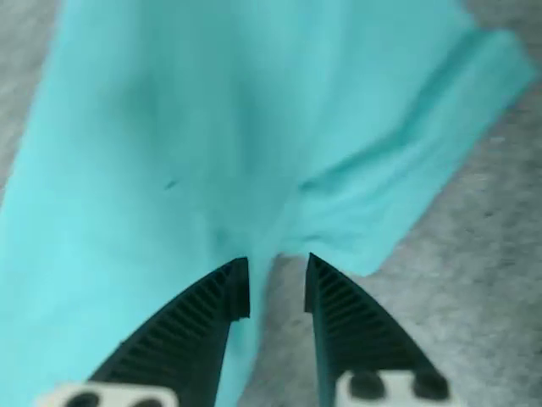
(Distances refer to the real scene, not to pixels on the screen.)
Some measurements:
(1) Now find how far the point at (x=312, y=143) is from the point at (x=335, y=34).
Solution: 4.9 centimeters
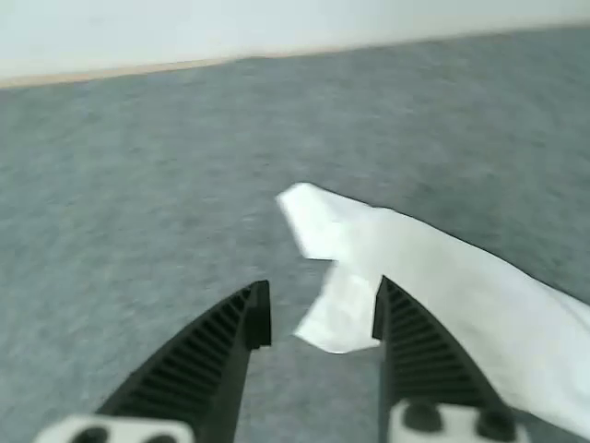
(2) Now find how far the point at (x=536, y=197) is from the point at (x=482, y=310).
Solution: 11.8 centimeters
